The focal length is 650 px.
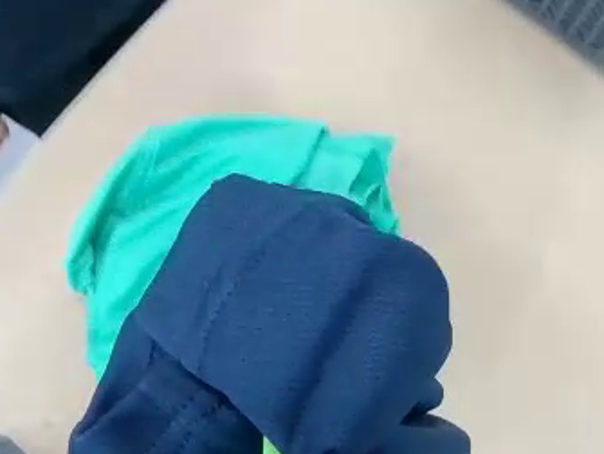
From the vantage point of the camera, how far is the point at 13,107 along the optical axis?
0.764 meters

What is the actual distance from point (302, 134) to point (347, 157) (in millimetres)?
38

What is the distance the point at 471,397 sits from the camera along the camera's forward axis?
500 millimetres

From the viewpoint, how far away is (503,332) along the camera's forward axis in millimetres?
512

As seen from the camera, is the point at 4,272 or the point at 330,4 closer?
the point at 4,272

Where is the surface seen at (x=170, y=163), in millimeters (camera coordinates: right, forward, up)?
(-95, 465, 47)

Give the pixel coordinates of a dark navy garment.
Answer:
(292,332)

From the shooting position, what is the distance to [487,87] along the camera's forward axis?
22.09 inches

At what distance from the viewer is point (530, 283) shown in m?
0.521

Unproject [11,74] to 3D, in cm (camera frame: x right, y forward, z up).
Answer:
(-33.5, 69.0, 17.7)

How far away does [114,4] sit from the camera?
72.7 cm

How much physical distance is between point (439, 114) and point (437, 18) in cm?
9.8

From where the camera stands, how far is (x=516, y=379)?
503 mm

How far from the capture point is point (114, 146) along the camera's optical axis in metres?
0.550

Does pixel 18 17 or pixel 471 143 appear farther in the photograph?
pixel 18 17

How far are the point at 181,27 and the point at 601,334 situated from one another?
0.462 m

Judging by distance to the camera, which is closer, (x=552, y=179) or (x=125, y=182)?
(x=125, y=182)

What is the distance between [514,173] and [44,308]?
41.8 centimetres
